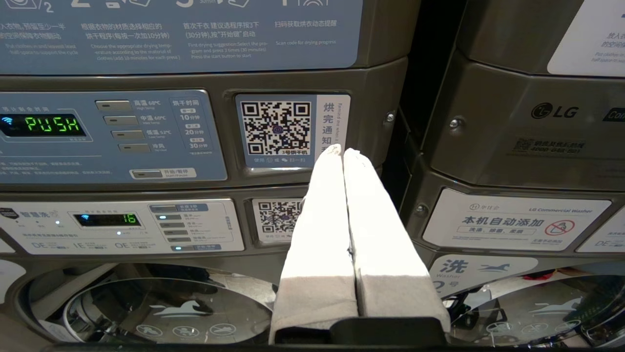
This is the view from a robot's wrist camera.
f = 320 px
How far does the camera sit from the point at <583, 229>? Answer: 40.2 cm
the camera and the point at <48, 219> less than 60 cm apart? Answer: yes
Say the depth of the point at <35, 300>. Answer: 56.2 cm
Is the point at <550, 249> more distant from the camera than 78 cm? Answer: no
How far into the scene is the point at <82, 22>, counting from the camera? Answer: 22.0 cm
